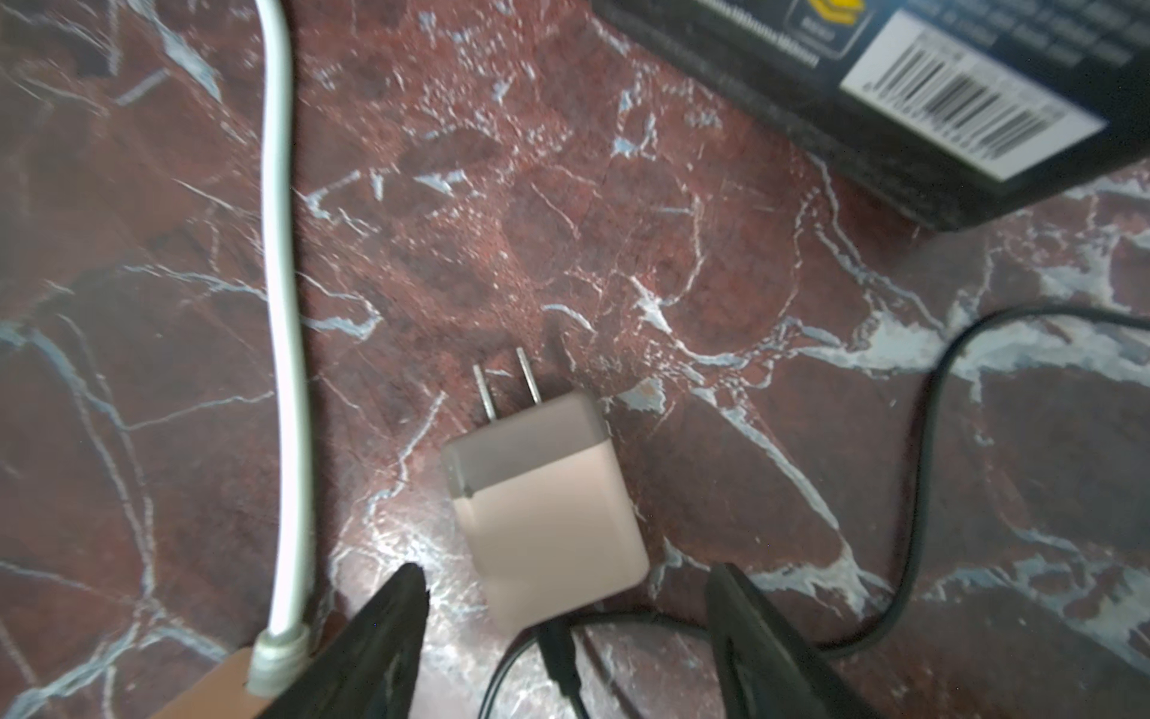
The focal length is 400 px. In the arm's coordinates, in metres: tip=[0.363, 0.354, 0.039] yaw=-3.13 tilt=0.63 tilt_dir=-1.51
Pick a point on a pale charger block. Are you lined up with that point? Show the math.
Pale charger block: at (541, 498)
Where the gripper would land, going straight down: (568, 581)
Offset right in the image ≈ -0.007 m
Offset up in the image ≈ 0.019 m
Image right, in the arm's axes = (cos(yaw), sin(yaw)) = (cos(-3.13), sin(-3.13)) = (-1.000, -0.012)
Image up, in the arm's axes = (-sin(yaw), cos(yaw)) = (0.012, -1.000)
Move = offset right × image right + offset up × image up = -0.007 × (-1.000, -0.012) + 0.019 × (0.012, -1.000) = (0.007, -0.019) m
Target = tip + move = (0.363, 0.354) + (0.007, -0.019) = (0.370, 0.335) m
Length of the move = √(0.007² + (-0.019)²) = 0.02025 m
Lined up (within 0.02 m)? 0.02025 ≥ 0.02, so no
